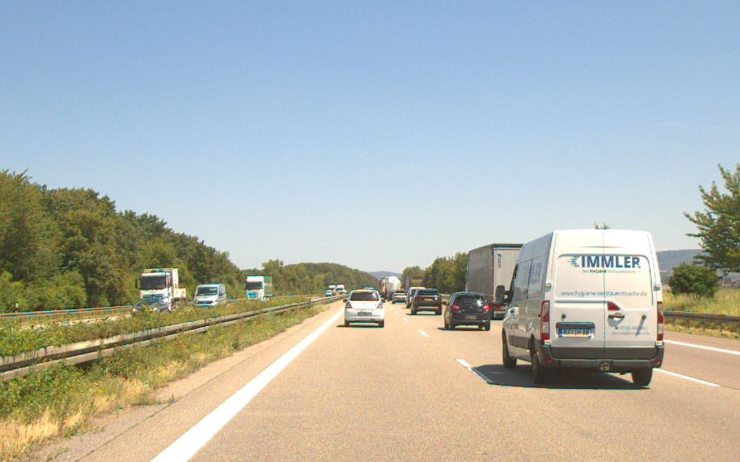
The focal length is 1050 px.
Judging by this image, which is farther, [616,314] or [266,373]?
[266,373]

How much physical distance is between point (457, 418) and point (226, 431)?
8.88 feet

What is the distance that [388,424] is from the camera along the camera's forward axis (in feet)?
37.9

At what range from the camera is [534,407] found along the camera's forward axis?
43.5ft

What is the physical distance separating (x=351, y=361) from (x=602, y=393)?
23.8 ft

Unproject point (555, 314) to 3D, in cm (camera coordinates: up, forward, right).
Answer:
(-120, 1579, 281)

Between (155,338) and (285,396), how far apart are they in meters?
6.63

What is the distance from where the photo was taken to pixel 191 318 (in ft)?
81.9

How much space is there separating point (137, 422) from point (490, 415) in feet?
13.5

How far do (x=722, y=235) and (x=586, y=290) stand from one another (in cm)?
3981

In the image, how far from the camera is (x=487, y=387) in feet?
52.0

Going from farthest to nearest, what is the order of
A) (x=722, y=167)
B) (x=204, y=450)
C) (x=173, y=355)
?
(x=722, y=167) > (x=173, y=355) > (x=204, y=450)

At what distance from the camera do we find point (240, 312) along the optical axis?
112ft

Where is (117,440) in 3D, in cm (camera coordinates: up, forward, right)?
(-197, 1028, -249)

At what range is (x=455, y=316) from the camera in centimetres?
4088

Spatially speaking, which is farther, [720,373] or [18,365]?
[720,373]

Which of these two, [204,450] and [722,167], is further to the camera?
[722,167]

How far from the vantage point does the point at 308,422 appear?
11.9 meters

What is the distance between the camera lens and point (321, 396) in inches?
570

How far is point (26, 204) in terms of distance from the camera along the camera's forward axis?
79.5 meters

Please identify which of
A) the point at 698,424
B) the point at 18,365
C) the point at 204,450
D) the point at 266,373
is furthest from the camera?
the point at 266,373

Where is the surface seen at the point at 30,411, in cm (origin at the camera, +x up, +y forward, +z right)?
(-189, 1142, -371)

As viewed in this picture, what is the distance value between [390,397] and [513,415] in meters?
2.44
